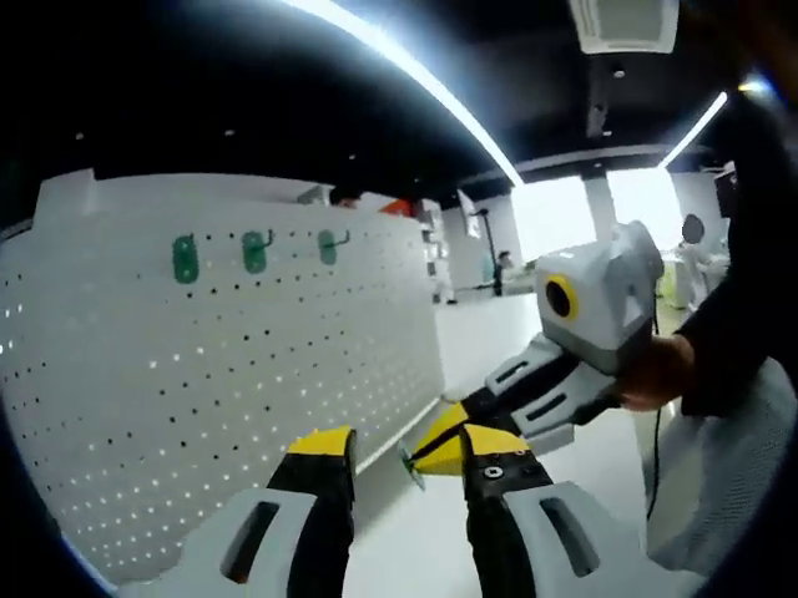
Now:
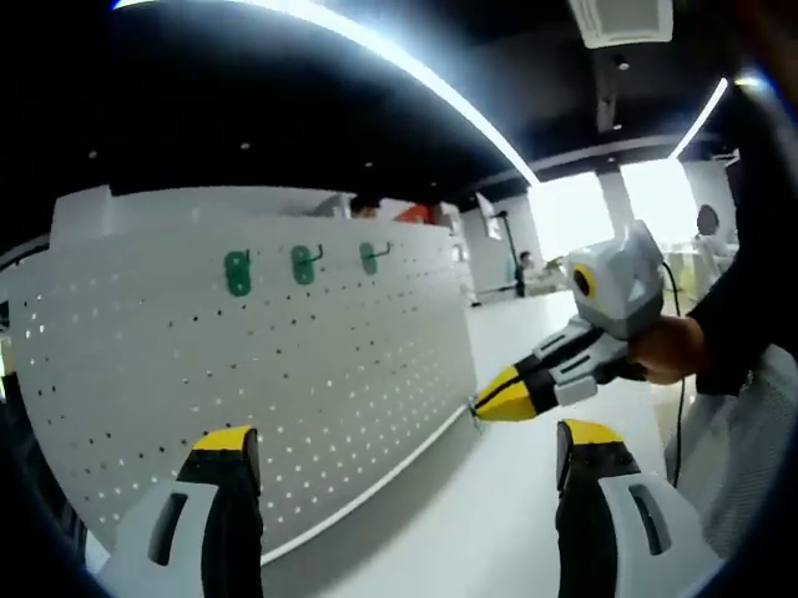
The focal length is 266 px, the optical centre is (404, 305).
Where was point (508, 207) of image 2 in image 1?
[489, 206]
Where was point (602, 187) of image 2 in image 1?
[587, 191]
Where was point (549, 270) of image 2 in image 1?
[527, 271]
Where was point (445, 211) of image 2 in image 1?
[427, 207]
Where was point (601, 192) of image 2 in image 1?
[586, 196]
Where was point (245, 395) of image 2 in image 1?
[189, 389]
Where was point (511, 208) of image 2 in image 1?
[493, 207]
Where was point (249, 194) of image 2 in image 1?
[231, 183]
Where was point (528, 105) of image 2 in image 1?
[517, 106]
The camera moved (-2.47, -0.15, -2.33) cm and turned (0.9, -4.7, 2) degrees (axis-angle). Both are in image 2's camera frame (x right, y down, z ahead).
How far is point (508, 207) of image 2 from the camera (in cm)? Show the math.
Match in image 1: (489, 206)
Lens distortion: too large to triangulate
Estimated depth ≈ 474.9 cm
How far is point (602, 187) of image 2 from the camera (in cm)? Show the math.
Match in image 1: (587, 191)
Lens distortion: too large to triangulate
Estimated depth ≈ 355.8 cm
